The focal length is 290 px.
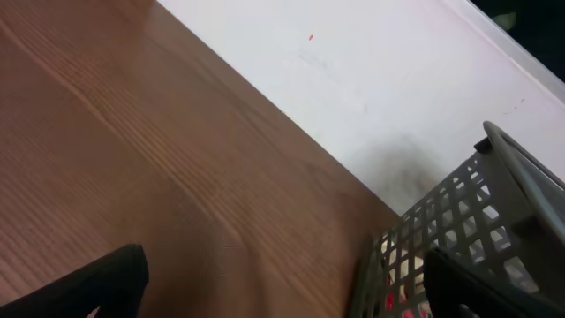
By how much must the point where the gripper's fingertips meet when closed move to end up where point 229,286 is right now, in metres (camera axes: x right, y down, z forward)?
(-0.062, 0.112, 0.232)

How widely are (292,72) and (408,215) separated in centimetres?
37.2

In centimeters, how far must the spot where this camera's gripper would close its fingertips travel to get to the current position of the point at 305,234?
37.0

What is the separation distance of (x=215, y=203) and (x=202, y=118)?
169mm

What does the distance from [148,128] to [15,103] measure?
0.142 meters

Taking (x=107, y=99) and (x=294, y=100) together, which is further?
(x=294, y=100)

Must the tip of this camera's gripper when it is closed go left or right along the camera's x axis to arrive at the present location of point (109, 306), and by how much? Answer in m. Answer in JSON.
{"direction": "left", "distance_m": 0.050}

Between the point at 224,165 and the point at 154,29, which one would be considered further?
the point at 154,29

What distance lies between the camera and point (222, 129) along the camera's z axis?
50.0 centimetres

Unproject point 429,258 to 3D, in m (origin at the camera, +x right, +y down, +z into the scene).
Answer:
(0.046, 0.032, 0.091)

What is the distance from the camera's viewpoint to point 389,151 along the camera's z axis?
614mm

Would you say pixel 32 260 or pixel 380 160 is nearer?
pixel 32 260

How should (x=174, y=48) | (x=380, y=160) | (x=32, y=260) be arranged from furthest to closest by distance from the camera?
(x=380, y=160), (x=174, y=48), (x=32, y=260)

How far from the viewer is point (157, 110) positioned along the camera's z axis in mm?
439

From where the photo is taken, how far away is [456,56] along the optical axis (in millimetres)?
500

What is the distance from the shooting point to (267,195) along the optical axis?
0.460 meters

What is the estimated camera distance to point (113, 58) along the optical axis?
0.458 m

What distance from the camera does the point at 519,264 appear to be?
21.8cm

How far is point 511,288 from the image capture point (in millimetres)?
64

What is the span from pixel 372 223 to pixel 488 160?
11.06 inches

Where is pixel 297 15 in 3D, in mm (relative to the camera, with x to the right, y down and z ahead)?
(27, -287, 568)

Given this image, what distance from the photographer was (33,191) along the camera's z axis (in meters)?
0.277

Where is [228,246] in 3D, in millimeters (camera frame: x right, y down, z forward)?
(-71, 110, 360)

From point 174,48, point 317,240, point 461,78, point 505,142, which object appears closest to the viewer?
point 505,142

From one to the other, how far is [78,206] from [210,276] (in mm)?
157

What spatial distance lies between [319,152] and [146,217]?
40.1 centimetres

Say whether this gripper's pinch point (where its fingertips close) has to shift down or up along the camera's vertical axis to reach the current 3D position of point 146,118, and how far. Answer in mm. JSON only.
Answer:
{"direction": "up", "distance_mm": 94}
